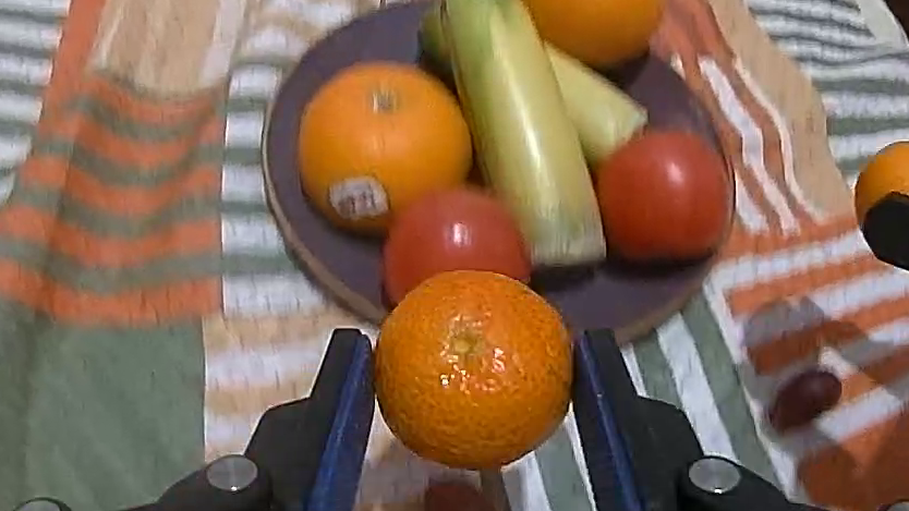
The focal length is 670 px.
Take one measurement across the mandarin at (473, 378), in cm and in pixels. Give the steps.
True span ≈ 3.6 cm
Edges: (473, 270), (473, 471)
Span in pixels = 471 - 270 = 201 px
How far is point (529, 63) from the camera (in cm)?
24.3
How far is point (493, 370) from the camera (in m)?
0.107
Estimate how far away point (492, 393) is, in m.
0.106
